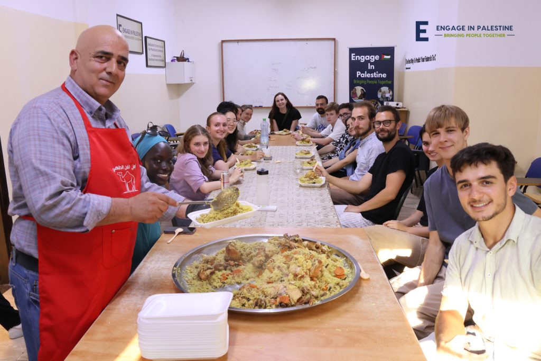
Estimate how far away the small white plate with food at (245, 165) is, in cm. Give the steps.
Edge pixels: (234, 165), (256, 164)
True span ≈ 21.1 cm
Apparent span = sqrt((256 - 234)^2 + (165 - 164)^2) = 22 px
Focal length ≈ 440 px
Depth = focal length * true span / apparent span = 440 * 21.1 / 22 = 422.0 cm
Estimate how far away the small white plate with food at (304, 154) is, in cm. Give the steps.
Edge pixels: (295, 154), (313, 154)
True span ≈ 20.4 cm
Apparent span = 313 - 295 = 18 px
Depth = focal length * true span / apparent span = 440 * 20.4 / 18 = 498.7 cm
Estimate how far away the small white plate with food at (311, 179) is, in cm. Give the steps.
Edge pixels: (298, 179), (325, 179)
True span ≈ 21.4 cm
Apparent span = 325 - 298 = 27 px
Depth = focal length * true span / apparent span = 440 * 21.4 / 27 = 348.7 cm
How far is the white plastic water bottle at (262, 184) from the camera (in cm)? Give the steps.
Edge pixels: (264, 168), (264, 205)
True span ≈ 22.7 cm
Apparent span = 205 - 168 = 37 px
Depth = focal length * true span / apparent span = 440 * 22.7 / 37 = 269.9 cm
